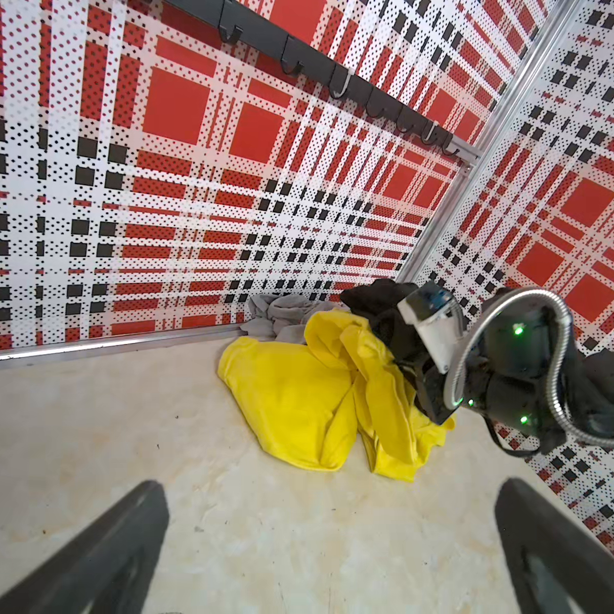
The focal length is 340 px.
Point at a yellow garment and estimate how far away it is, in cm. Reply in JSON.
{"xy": [319, 391], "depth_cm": 56.8}
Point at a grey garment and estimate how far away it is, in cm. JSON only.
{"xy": [281, 314], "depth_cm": 73.2}
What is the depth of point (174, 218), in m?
0.517
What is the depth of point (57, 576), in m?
0.062
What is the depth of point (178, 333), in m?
0.634
